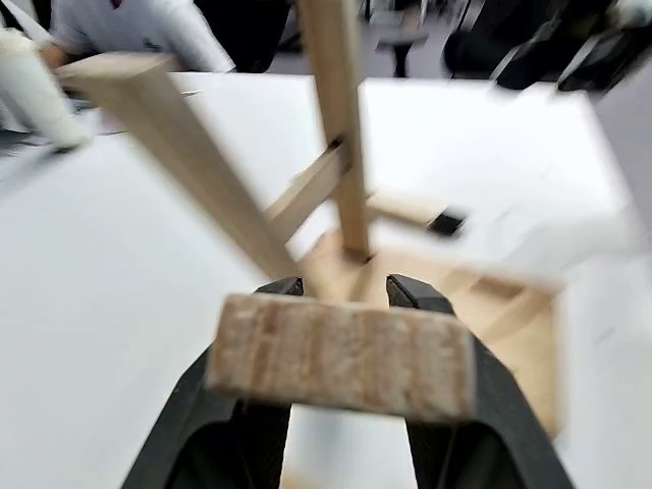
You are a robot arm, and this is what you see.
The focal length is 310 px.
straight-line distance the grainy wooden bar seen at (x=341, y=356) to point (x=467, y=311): 24.3cm
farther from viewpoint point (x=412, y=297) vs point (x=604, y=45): point (x=604, y=45)
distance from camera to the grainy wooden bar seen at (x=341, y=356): 5.2cm
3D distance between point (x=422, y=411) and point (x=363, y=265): 26.4cm
